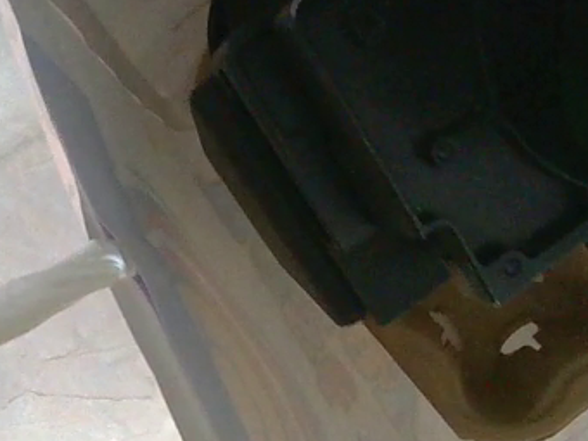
Tell me the distance from the camera to the point at [99, 431].
A. 26.8 inches B. 12.2 inches
B
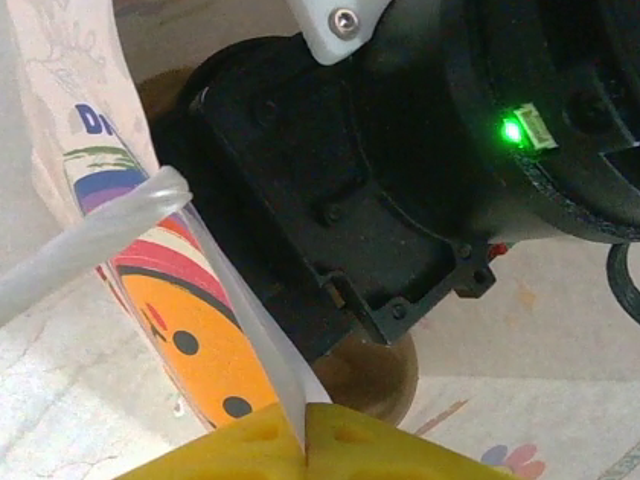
Tell me the distance from the camera to the point at [35, 320].
A. 6.6 inches B. 11.6 inches C. 3.8 inches
B
